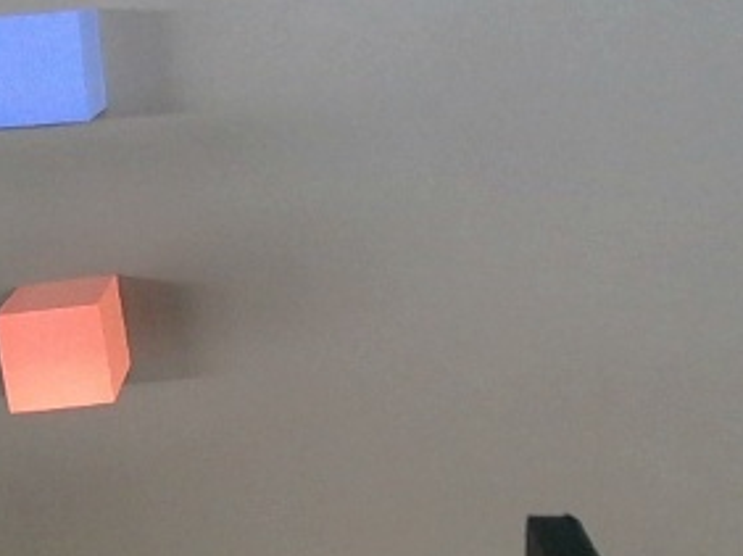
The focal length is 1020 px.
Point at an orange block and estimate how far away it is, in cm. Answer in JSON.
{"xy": [61, 338], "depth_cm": 58.1}
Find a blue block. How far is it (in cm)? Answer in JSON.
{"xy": [38, 69], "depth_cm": 54.9}
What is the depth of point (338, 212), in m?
0.622
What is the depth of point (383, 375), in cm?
64.4
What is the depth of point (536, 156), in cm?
61.4
